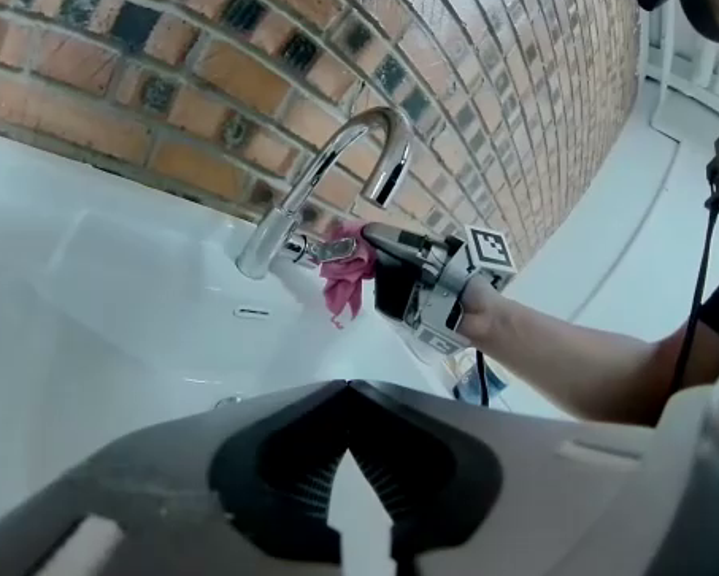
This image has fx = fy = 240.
- Depth check: which is nearer the camera, the cloth at <345, 280> or the point at <437, 230>?
[A] the point at <437, 230>
[B] the cloth at <345, 280>
- [B]
- Depth check: which is nearer the camera, the point at <245, 386> or the faucet at <275, 232>?
[A] the point at <245, 386>
[B] the faucet at <275, 232>
- [B]
- Depth check: which is nearer the camera, the point at <416, 122> or the point at <153, 308>?
[A] the point at <153, 308>
[B] the point at <416, 122>
- [A]
- Depth check: which is nearer the camera, the point at <470, 164> or the point at <256, 194>?
[A] the point at <256, 194>
[B] the point at <470, 164>
- [A]
- How far off is the point at <537, 138> from whoever took this picture?
[A] 50.6 centimetres
[B] 25.0 centimetres
- [A]
- What is the true 3D distance from the cloth at <345, 280> to the faucet at <275, 232>?
[A] 17.5 centimetres
[B] 10.8 centimetres
- [B]
